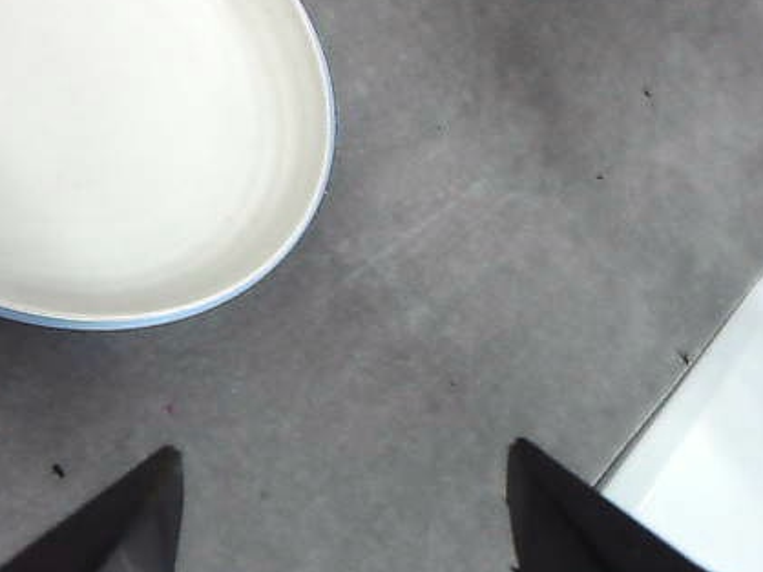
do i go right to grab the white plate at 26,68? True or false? false
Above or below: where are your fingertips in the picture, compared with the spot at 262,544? Above.
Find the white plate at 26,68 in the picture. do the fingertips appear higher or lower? Lower.
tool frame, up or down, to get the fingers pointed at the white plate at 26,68 Up.
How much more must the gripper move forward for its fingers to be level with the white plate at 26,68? 0.212 meters forward.
